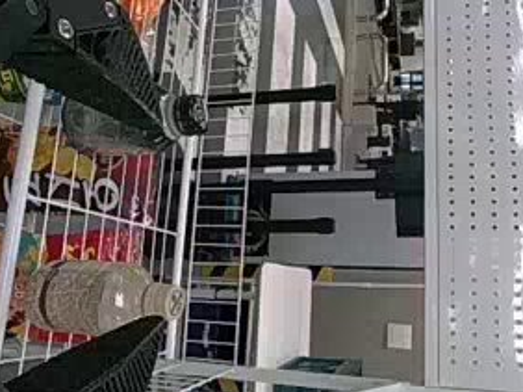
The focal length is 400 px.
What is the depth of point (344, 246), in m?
2.257
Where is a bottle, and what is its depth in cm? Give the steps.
Pixel: (88, 296)
Opposite edges: (27, 295), (184, 302)
Apparent size = √((184 - 27)² + (302 - 295)²) = 157 px
Actual size ≈ 12.0 cm
Depth = focal length × actual size / apparent size = 400 × 12.0 / 157 = 30.6 cm
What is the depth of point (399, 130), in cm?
841.7
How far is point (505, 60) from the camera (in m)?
0.525
